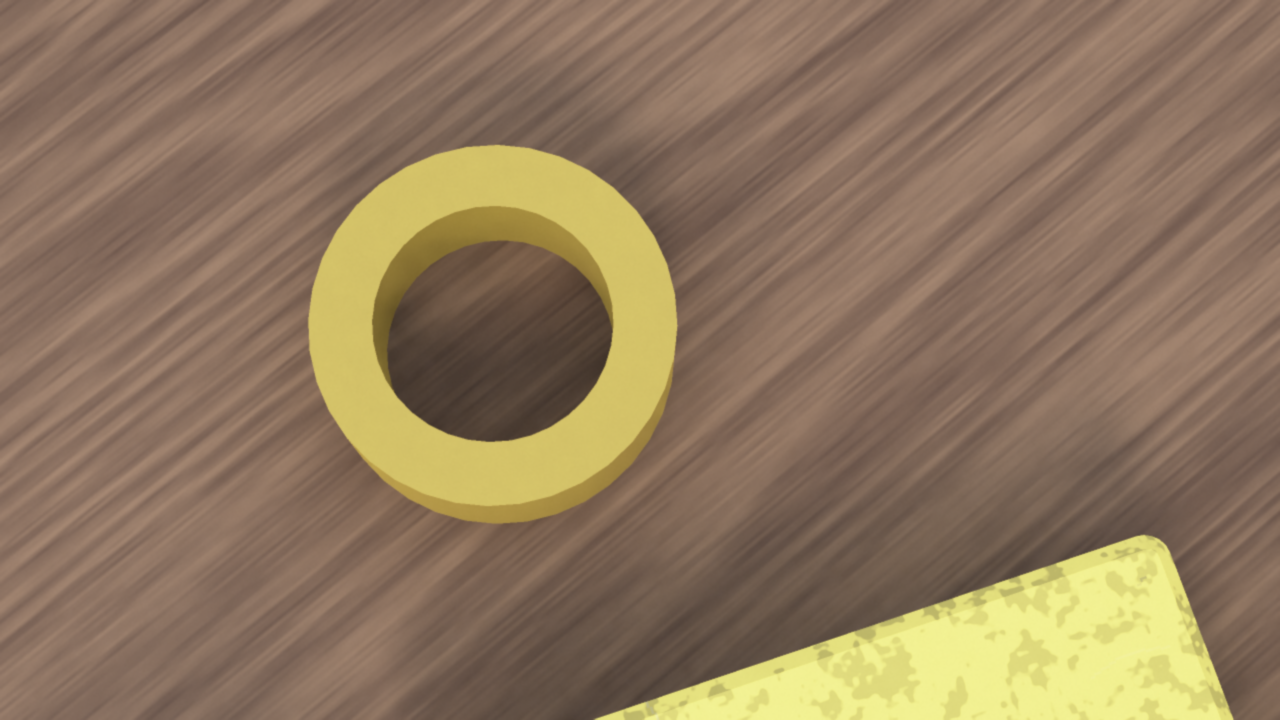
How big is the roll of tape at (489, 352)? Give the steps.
Actual size ≈ 5.0 cm
Opposite edges: (473, 520), (510, 146)
Apparent size = √((510 − 473)² + (520 − 146)²) = 376 px
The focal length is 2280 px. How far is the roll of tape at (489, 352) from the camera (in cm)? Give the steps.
Depth = focal length × actual size ÷ apparent size = 2280 × 5.0 ÷ 376 = 30.3 cm
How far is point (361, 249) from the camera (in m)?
0.304
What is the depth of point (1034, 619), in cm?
28.7
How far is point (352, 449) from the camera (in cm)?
31.8
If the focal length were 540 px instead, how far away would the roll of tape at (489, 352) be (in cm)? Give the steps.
Depth = focal length × actual size ÷ apparent size = 540 × 5.0 ÷ 376 = 7.2 cm
